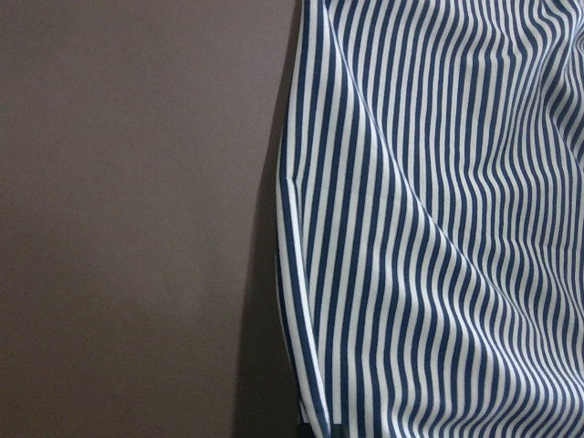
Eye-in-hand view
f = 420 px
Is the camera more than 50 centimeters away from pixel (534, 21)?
No.

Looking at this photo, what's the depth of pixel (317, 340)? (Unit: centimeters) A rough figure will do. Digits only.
17

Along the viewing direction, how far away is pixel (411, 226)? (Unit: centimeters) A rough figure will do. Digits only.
19

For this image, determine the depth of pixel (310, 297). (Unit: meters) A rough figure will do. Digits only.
0.17

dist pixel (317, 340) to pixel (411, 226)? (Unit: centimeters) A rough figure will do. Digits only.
7

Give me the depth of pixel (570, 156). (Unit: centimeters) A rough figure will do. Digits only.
24

